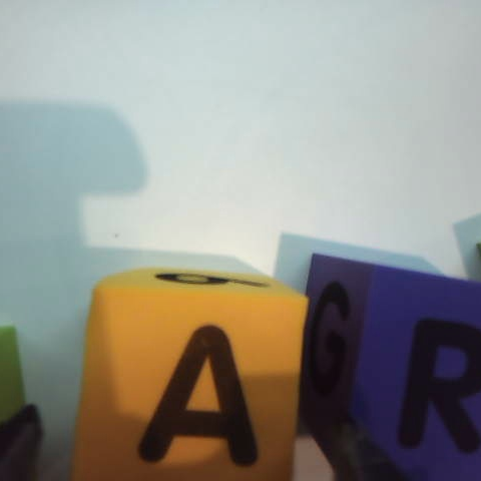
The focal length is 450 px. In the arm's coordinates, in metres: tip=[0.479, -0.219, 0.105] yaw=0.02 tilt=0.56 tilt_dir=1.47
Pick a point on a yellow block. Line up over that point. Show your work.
Yellow block: at (191, 381)
Going straight down, the gripper lands at: (184, 414)
Error right in the picture ≈ 0.001 m
Error up in the picture ≈ 0.007 m
Picture right, in the arm's axes = (cos(yaw), sin(yaw)) = (cos(0.02), sin(0.02)) = (1.000, 0.020)
Picture up, in the arm's axes = (-sin(yaw), cos(yaw)) = (-0.020, 1.000)
Move = error right × picture right + error up × picture up = 0.001 × (1.000, 0.020) + 0.007 × (-0.020, 1.000) = (0.001, 0.007) m
Target = tip + move = (0.479, -0.219) + (0.001, 0.007) = (0.480, -0.212) m
Distance to move = √(0.001² + 0.007²) = 0.007 m
Lined up before moving (within 0.02 m)? 0.007 < 0.02, so yes
